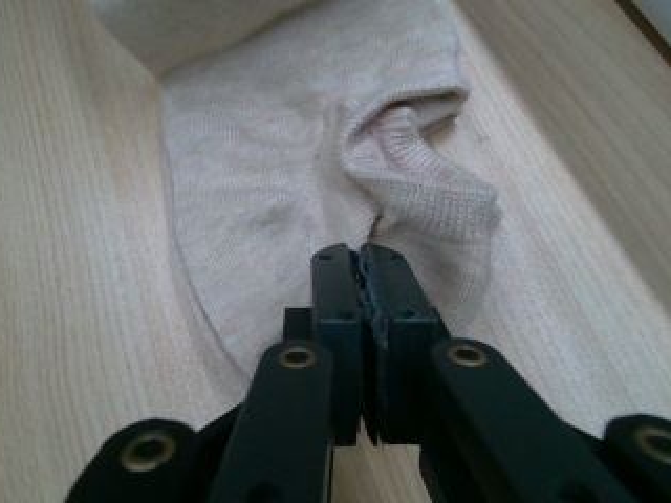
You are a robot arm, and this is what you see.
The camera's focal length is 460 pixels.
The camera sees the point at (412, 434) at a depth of 2.7 inches.
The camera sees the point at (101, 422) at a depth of 4.3 inches.
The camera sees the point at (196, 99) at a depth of 5.5 inches.
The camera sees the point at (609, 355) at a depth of 4.4 inches.
